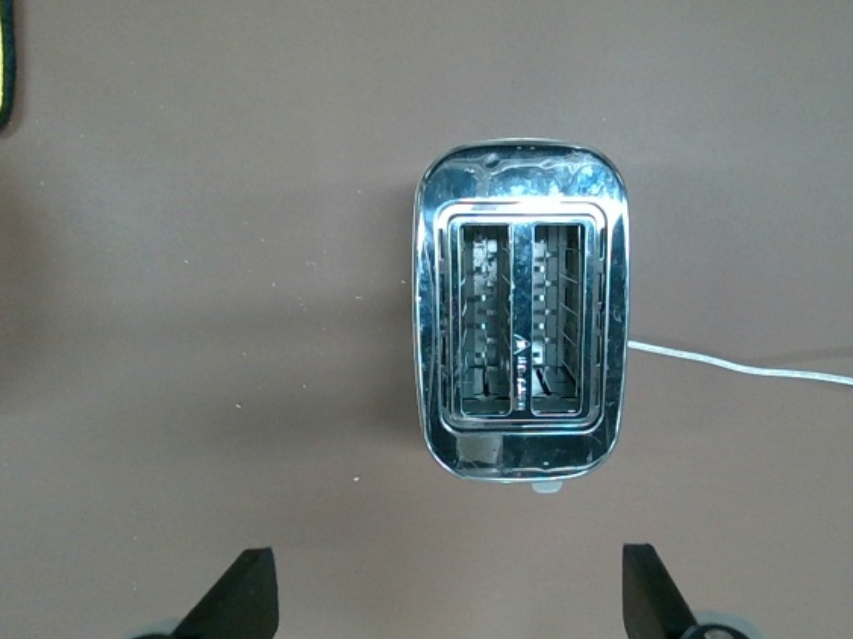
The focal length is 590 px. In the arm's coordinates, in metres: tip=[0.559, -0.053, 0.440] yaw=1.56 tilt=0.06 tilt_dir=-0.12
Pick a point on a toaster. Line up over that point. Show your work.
Toaster: at (520, 333)
Where the gripper would land: (473, 355)
Offset right in the picture: about 0.035 m
Offset up in the picture: about 0.020 m
Picture right, in the arm's axes = (cos(yaw), sin(yaw)) = (cos(1.56), sin(1.56)) = (0.011, 1.000)
Picture up, in the arm's axes = (-sin(yaw), cos(yaw)) = (-1.000, 0.011)
Move = offset right * picture right + offset up * picture up = 0.035 * (0.011, 1.000) + 0.020 * (-1.000, 0.011) = (-0.020, 0.035) m
Goal = tip + move = (0.559, -0.053) + (-0.020, 0.035) = (0.539, -0.018) m
Distance to move = sqrt((-0.020)^2 + 0.035^2) = 0.040 m
Lined up to begin with (within 0.02 m)? 0.040 >= 0.02, so no
